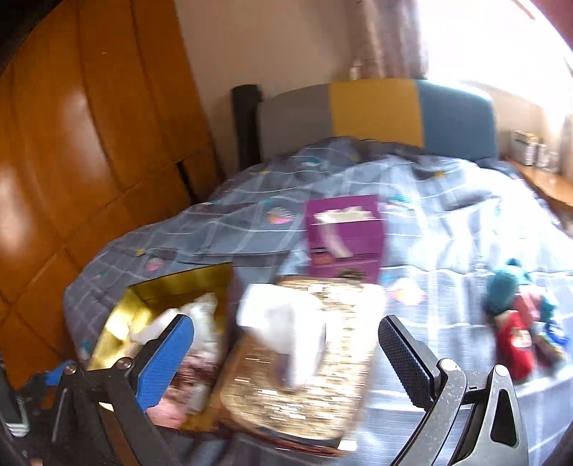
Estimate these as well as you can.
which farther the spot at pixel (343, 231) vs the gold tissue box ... the spot at pixel (343, 231)
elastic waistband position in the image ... no elastic waistband in this image
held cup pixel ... not in this picture
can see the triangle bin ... no
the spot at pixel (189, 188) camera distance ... 1.24 metres
